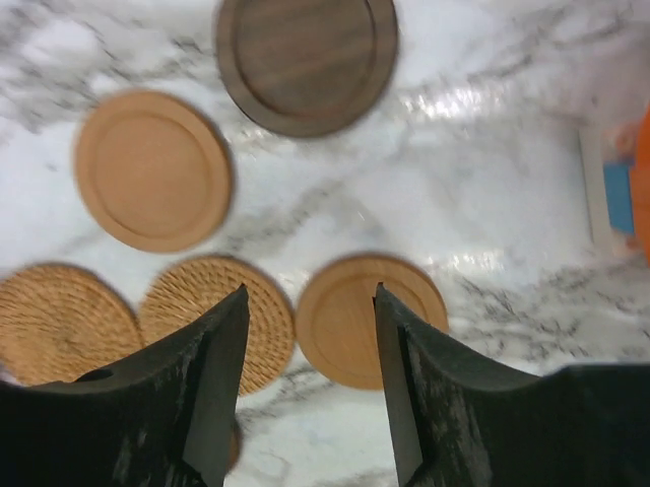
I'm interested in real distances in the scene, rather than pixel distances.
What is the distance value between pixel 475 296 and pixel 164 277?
18.6cm

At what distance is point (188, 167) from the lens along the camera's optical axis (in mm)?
216

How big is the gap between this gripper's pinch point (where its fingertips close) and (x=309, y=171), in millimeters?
90

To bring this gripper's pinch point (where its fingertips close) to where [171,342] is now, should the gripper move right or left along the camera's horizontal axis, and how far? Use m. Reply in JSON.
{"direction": "left", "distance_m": 0.031}

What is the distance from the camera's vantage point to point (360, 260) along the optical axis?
0.736 feet

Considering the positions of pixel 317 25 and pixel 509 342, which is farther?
pixel 509 342

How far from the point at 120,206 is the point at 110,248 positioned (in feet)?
0.103

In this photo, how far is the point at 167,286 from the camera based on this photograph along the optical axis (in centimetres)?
24.1

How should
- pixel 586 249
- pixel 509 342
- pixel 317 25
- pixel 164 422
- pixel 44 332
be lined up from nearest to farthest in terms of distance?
pixel 164 422 < pixel 317 25 < pixel 586 249 < pixel 509 342 < pixel 44 332

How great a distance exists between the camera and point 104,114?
21.2 cm

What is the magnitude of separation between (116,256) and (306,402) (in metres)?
0.153

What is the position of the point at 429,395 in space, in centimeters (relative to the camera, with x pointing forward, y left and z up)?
(6.4, -1.6, -2.4)

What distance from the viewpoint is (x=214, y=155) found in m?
0.212

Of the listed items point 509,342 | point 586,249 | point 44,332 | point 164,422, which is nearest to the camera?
point 164,422

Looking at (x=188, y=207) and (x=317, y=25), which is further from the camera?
(x=188, y=207)

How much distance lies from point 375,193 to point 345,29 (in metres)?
0.082

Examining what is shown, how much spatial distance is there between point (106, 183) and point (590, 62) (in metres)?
0.259

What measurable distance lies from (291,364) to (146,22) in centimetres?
21.0

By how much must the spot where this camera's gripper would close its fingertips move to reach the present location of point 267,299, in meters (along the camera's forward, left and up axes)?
(0.088, 0.030, -0.013)

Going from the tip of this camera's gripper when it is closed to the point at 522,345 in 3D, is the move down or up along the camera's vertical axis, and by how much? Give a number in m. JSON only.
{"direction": "down", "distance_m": 0.041}

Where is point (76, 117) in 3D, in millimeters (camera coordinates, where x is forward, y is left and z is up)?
(218, 139, 71)

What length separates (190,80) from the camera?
0.207 meters

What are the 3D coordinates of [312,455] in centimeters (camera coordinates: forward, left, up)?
(28.0, 1.1, -14.8)

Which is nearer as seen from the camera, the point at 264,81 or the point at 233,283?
the point at 264,81

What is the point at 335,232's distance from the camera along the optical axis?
0.227 meters

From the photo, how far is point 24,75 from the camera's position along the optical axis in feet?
0.700

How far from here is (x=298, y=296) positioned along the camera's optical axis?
24.0 cm
